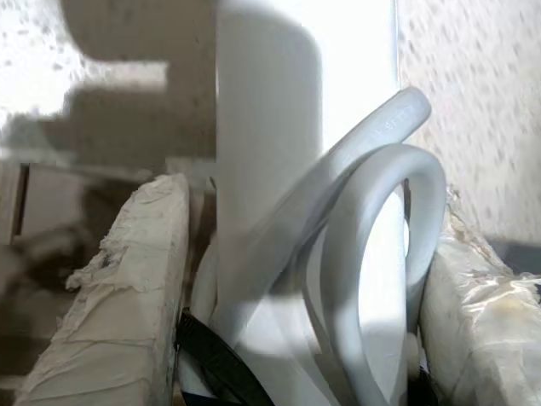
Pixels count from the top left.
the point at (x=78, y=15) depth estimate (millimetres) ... 218
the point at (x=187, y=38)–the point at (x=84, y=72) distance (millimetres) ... 46
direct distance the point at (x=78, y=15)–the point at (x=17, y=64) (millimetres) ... 31
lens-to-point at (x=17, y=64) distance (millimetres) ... 209
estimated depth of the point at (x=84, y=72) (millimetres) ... 219
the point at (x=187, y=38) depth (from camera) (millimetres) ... 235
